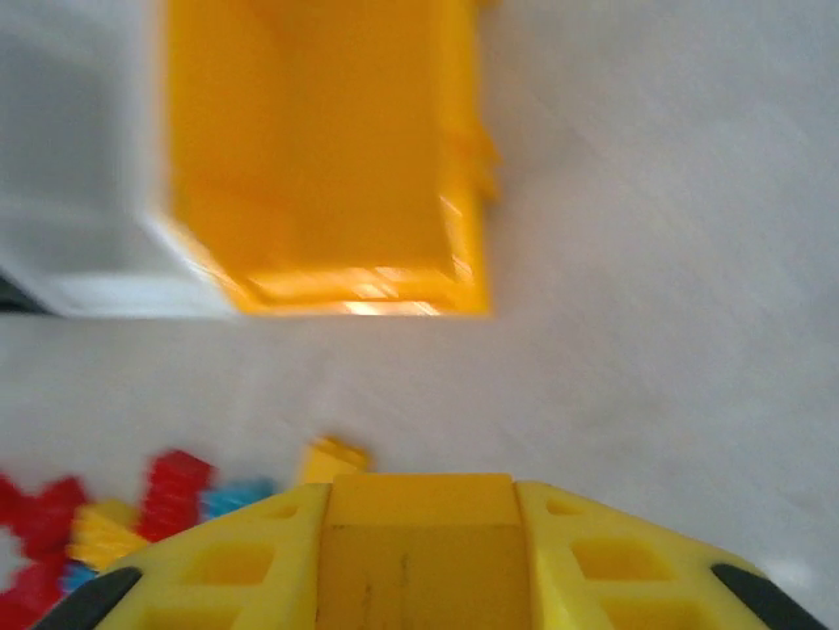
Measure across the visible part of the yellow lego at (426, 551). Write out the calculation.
Real size ≈ 2.8 cm
Edge pixels: (320, 551), (527, 551)
Size in pixels = 527 - 320 = 207 px
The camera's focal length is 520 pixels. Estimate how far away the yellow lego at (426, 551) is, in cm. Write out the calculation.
Depth = focal length × real size / size in pixels = 520 × 2.8 / 207 = 7.0 cm
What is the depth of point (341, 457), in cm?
25.3
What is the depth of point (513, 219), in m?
0.23
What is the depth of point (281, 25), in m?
0.27
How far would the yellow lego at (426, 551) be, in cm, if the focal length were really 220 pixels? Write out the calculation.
Depth = focal length × real size / size in pixels = 220 × 2.8 / 207 = 3.0 cm
